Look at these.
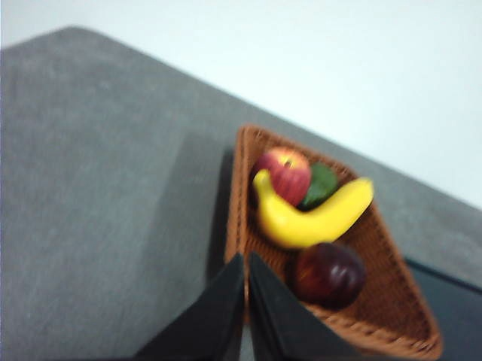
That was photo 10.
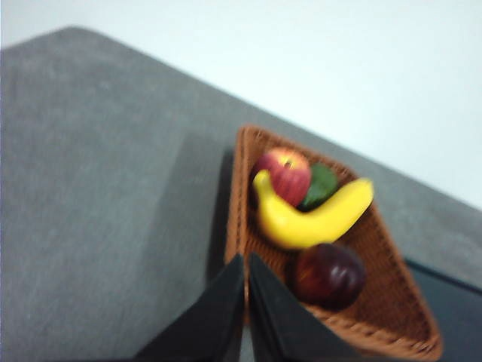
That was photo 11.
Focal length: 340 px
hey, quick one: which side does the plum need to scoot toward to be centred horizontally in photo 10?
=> left
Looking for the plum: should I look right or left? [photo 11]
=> right
